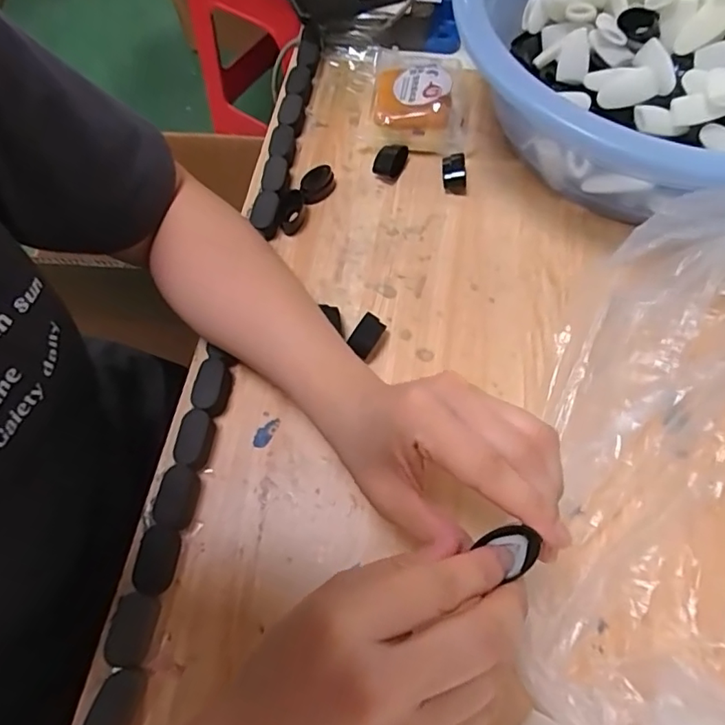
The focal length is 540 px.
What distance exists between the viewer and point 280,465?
0.354 m

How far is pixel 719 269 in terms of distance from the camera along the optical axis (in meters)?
0.346

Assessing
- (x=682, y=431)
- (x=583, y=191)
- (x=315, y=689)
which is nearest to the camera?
(x=315, y=689)

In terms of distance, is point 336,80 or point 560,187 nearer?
point 560,187

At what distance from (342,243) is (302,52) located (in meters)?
0.218

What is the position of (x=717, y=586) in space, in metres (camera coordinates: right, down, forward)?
(0.207, 0.130, 0.315)

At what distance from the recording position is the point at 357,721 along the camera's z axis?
6.85 inches

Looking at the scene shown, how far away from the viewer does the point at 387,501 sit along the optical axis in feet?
0.823

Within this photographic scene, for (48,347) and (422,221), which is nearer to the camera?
(48,347)

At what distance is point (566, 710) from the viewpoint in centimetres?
27.0

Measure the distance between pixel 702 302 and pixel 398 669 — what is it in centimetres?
30.8

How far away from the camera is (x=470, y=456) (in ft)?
0.733

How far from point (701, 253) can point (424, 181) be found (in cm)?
21.9

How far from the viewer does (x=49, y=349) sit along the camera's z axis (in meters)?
0.308

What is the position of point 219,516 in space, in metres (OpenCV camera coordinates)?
(-0.090, 0.097, 0.341)

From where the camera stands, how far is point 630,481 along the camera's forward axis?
0.328 metres

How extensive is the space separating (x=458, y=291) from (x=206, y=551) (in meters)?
0.251

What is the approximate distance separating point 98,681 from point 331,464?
177mm

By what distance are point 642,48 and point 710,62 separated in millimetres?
52

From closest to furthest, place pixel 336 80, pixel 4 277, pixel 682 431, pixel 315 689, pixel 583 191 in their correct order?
pixel 315 689 → pixel 4 277 → pixel 682 431 → pixel 583 191 → pixel 336 80

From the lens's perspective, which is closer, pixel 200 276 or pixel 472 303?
pixel 200 276

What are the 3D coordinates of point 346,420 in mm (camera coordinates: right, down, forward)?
(-8, 29, 270)

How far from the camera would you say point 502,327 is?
39.8cm
